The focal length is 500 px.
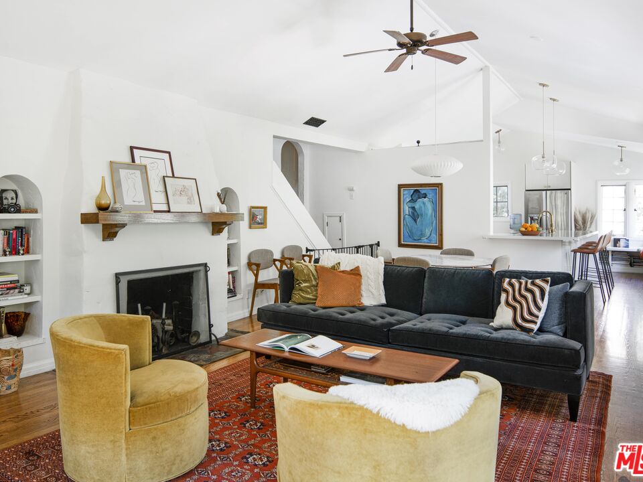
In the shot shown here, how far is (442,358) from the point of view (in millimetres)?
3214

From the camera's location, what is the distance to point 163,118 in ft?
16.8

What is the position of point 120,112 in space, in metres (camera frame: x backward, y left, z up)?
(-4.68, 1.91, 1.21)

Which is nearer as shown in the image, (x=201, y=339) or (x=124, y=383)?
(x=124, y=383)

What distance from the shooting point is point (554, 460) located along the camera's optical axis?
2797 millimetres

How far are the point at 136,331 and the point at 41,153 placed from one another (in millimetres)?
2186

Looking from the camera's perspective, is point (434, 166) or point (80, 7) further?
point (434, 166)

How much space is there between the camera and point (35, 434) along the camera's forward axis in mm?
3131

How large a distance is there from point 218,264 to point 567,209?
9.16 m

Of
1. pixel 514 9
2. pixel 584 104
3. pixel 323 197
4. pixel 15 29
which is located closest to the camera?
pixel 15 29

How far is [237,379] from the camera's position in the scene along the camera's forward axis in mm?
4131

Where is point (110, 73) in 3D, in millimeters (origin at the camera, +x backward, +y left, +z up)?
(-4584, 1961, 1551)

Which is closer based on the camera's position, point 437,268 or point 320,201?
point 437,268

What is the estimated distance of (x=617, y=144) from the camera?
10.3 m

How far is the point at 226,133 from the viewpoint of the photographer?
6.34 metres

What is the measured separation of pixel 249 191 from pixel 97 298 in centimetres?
279

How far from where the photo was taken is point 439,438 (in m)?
1.52

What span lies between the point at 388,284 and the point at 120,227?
256 centimetres

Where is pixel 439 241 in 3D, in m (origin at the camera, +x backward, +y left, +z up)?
(-8.72, -2.04, -0.01)

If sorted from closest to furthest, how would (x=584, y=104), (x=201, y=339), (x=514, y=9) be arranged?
(x=514, y=9), (x=201, y=339), (x=584, y=104)

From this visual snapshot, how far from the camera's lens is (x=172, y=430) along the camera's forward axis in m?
2.58

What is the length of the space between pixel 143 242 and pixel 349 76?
3469 millimetres

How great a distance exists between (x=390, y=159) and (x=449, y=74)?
5.98 ft
